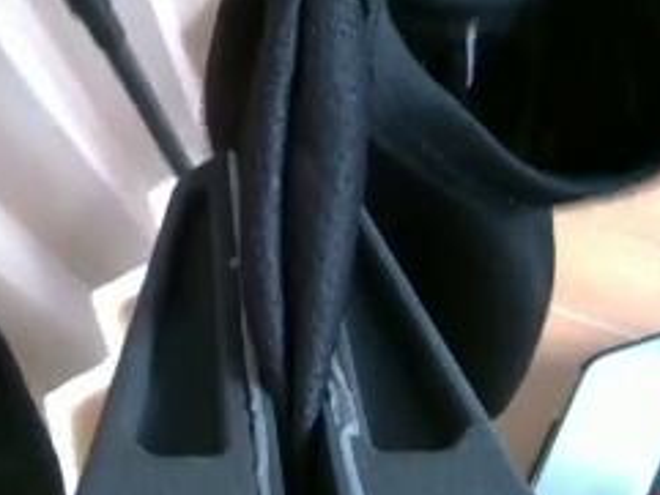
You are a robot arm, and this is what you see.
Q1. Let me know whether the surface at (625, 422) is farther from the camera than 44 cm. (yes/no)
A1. yes

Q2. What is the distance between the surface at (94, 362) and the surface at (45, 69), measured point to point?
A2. 53.2 cm

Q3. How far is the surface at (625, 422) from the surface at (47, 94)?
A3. 73.9 cm

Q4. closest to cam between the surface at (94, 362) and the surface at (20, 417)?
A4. the surface at (20, 417)

